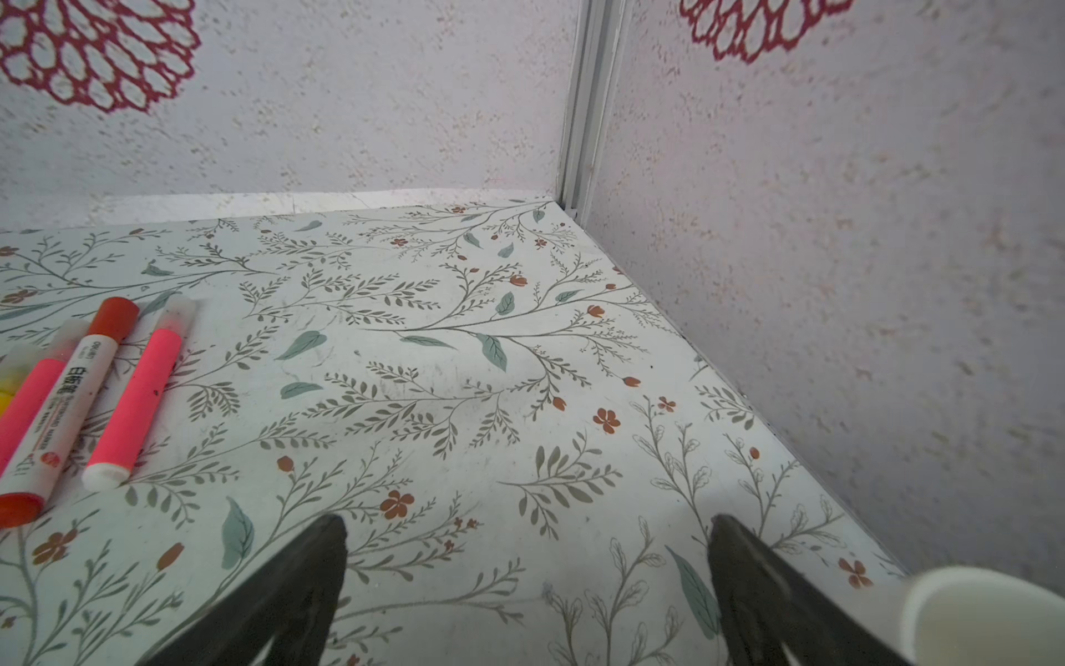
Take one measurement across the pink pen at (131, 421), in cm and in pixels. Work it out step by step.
Actual size ≈ 12.6 cm
Endpoints: (98, 490), (191, 301)
Size in pixels = sqrt((191 - 98)^2 + (490 - 301)^2) = 211 px
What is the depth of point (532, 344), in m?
0.278
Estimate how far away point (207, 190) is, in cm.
39.0
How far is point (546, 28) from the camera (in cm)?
41.3
